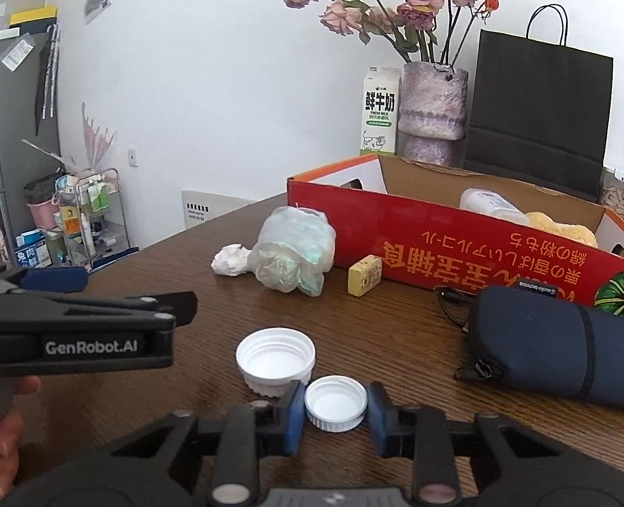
I'd like to know which is nearer the camera: the spot at <327, 178> or the spot at <133, 245>. Reply in plain English. Closer: the spot at <327, 178>
Please report the distance between the lens and the spot at <184, 181>. (in meters) Reply in plain English. Looks like 1.257 metres.
i need the depth for the spot at <610, 373>
(in meters) Reply in plain English. Roughly 0.136 metres from the viewpoint.
Between the spot at <610, 373> and the spot at <184, 181>, how far is it in meters? Reply in plain English. Around 1.339 metres.
I want to know how far the spot at <70, 246> is from the camera. (in meters) Reply in plain English. It's 1.593 metres away.
farther from camera: the spot at <247, 82> than the spot at <586, 350>? Write 1 for yes and 0 for no. 1
So how far is the spot at <133, 245> from the spot at <586, 350> in meters? Reply in plain English. Estimated: 1.855 metres.
